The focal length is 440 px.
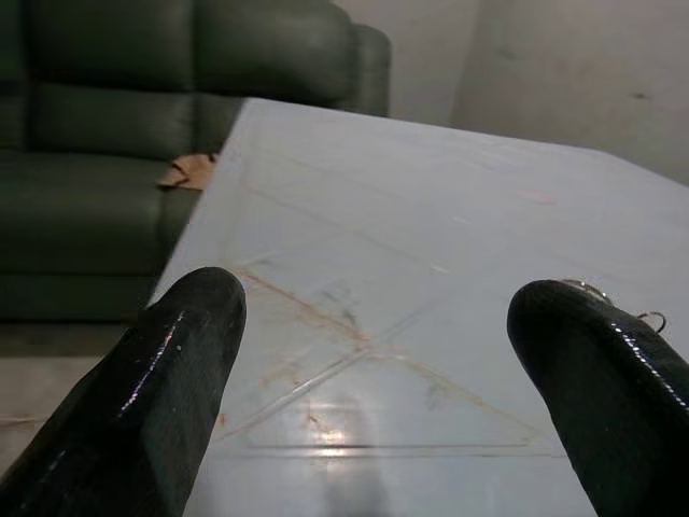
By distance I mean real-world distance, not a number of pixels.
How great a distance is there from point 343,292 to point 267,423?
114 millimetres

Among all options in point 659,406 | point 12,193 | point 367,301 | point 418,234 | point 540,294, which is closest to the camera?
point 659,406

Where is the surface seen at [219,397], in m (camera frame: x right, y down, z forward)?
(-0.026, 0.028, 0.087)

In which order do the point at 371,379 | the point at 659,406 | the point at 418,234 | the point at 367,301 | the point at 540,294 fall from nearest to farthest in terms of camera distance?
the point at 659,406
the point at 540,294
the point at 371,379
the point at 367,301
the point at 418,234

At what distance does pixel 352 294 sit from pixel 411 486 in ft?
0.43

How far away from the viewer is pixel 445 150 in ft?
2.27

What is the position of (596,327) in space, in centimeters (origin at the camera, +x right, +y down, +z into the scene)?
(4.3, 1.2, 7.5)

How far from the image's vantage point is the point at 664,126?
0.89 metres

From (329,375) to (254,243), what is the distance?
0.14m

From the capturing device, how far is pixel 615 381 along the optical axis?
6.8cm

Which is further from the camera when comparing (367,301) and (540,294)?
(367,301)

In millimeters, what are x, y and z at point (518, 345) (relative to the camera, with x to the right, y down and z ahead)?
(39, 20, 100)

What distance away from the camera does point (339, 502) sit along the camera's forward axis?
16.0 centimetres

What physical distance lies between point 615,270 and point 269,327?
12.21 inches

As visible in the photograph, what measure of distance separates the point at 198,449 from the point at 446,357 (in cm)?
18.5

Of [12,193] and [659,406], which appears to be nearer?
[659,406]

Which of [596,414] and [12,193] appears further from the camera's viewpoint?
[12,193]

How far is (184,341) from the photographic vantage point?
0.07 m

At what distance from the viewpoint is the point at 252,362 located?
215 mm

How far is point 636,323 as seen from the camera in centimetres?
7.4

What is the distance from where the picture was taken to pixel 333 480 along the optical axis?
167 millimetres

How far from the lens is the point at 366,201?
43.0 cm

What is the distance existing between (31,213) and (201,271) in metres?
1.03
